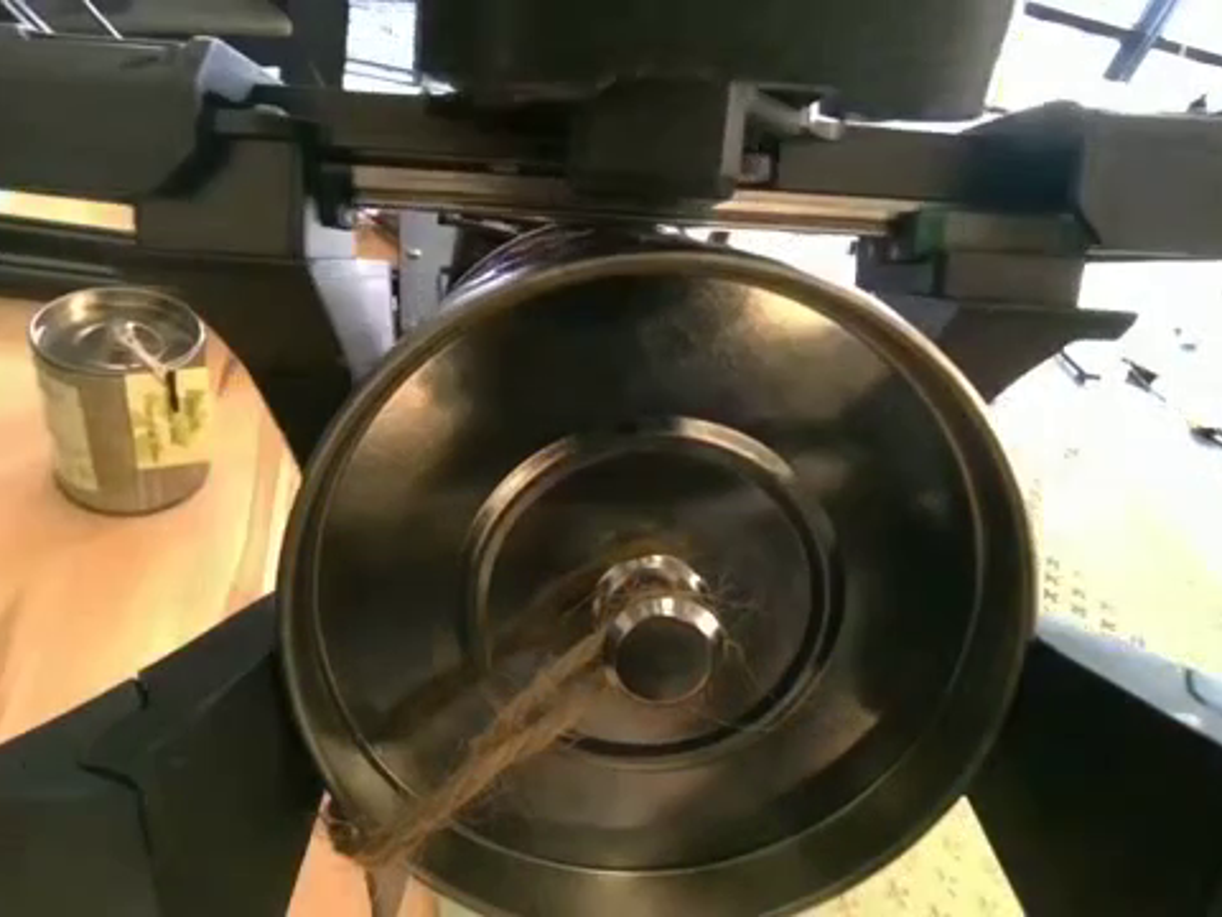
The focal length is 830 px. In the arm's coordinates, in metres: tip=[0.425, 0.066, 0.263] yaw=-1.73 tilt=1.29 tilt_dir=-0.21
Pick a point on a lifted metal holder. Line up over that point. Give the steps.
Lifted metal holder: at (647, 599)
Going straight down, the gripper lands at: (651, 598)
Gap right in the picture ≈ -0.008 m
Gap up in the picture ≈ -0.022 m
Picture right, in the arm's axes = (cos(yaw), sin(yaw)) = (cos(-1.73), sin(-1.73)) = (-0.159, -0.987)
Picture up, in the arm's axes = (-sin(yaw), cos(yaw)) = (0.987, -0.159)
Move = gap right * picture right + gap up * picture up = -0.008 * (-0.159, -0.987) + (-0.022) * (0.987, -0.159) = (-0.020, 0.011) m
Target = tip + move = (0.425, 0.066) + (-0.020, 0.011) = (0.405, 0.077) m
Length of the move = sqrt((-0.020)^2 + 0.011^2) = 0.023 m
Already lined up (within 0.02 m)? 0.023 >= 0.02, so no
